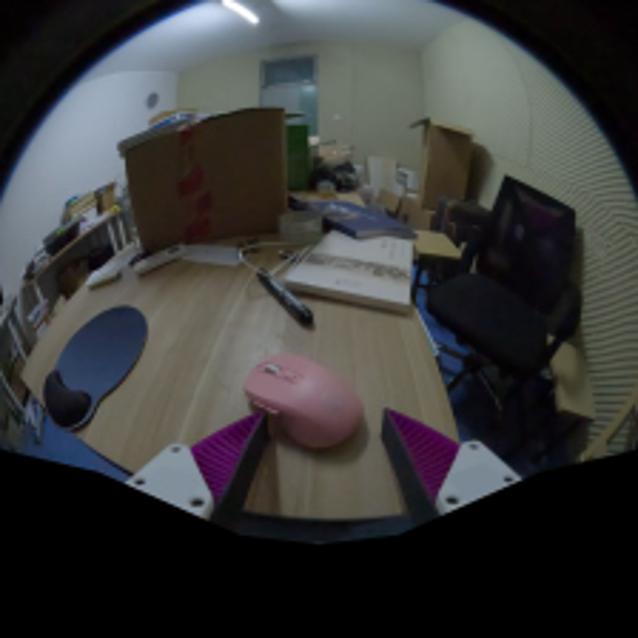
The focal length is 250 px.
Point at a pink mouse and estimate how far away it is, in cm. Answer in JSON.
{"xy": [306, 403], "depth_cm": 16.9}
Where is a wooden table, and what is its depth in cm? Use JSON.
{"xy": [200, 328], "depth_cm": 29.8}
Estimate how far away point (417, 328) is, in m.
0.296
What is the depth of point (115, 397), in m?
0.203
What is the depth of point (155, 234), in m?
0.520
